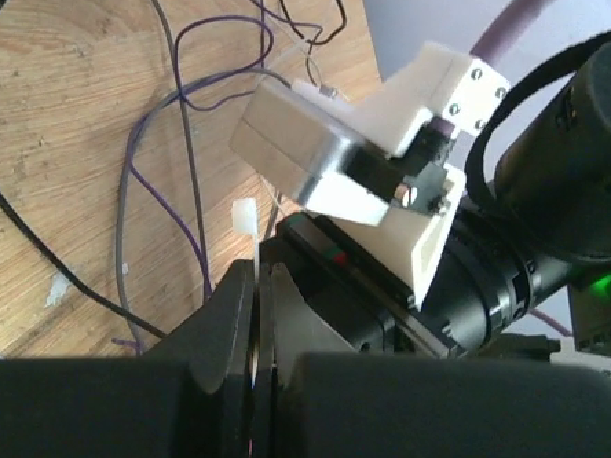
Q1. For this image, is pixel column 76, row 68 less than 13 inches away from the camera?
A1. yes

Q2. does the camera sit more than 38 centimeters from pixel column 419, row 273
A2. no

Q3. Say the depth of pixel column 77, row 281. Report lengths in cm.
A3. 19.5

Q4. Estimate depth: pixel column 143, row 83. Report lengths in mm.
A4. 246

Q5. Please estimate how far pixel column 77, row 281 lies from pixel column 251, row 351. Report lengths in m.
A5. 0.133

